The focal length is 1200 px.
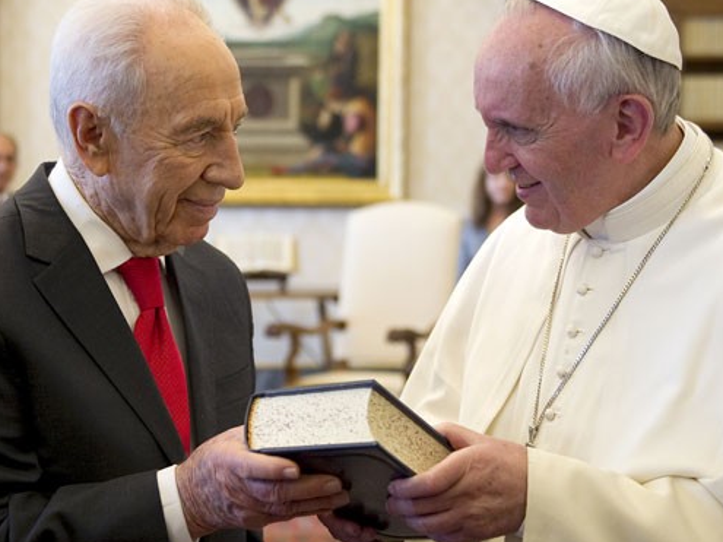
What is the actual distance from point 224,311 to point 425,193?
7413 millimetres

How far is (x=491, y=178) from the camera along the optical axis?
22.0 ft

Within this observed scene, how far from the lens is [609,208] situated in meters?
2.08

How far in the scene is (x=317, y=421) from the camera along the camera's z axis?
166cm

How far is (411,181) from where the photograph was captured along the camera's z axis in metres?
9.61

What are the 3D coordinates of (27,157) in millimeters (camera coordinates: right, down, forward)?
(-2663, -907, 9606)

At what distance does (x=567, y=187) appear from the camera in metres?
2.01

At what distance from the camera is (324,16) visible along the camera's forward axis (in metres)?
9.52

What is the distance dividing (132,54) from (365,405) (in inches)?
27.5

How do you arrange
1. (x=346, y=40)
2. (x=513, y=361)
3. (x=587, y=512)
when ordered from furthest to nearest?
(x=346, y=40)
(x=513, y=361)
(x=587, y=512)

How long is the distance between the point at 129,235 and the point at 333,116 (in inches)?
299

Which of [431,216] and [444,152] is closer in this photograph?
[431,216]

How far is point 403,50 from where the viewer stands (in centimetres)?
941

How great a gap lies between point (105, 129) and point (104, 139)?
0.06 ft

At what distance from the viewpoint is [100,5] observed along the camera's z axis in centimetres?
193

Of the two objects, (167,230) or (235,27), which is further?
(235,27)

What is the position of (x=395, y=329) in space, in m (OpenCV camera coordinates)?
(0.18, 0.31, 6.37)

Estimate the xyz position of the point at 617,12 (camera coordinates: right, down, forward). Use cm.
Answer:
(42, -42, 196)

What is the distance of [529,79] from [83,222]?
77 cm

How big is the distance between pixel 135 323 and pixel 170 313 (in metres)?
0.16

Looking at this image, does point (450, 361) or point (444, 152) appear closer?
point (450, 361)

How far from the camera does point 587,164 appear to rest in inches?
78.3

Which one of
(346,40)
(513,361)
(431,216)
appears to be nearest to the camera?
(513,361)
